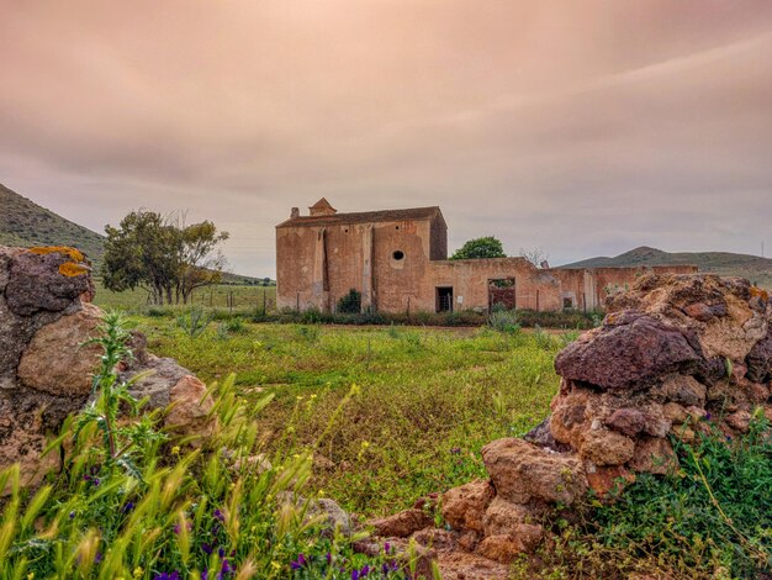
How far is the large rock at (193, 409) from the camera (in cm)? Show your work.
Edges: (189, 374), (189, 435)
Physical size ≈ 31.5 cm
Size in pixels = 435 - 374 = 61 px
Focal length ≈ 470 px
Distance = focal length × physical size / size in pixels = 470 × 31.5 / 61 = 242.7 cm
